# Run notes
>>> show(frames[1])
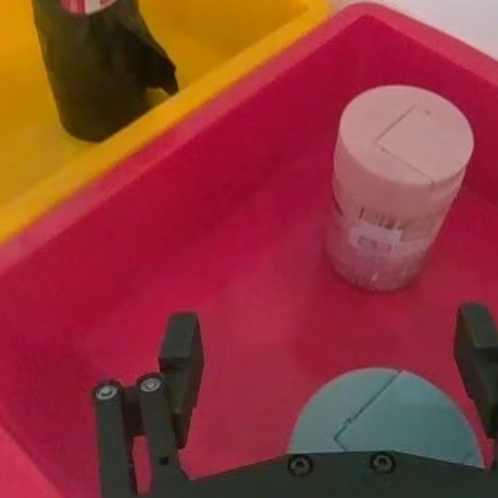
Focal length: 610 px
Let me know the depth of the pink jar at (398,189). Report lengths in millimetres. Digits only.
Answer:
211
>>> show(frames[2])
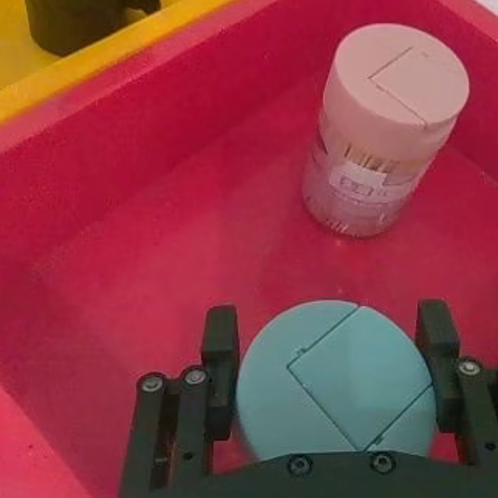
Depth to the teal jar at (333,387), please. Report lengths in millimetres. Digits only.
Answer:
130
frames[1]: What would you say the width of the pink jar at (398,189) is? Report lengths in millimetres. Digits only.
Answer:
46
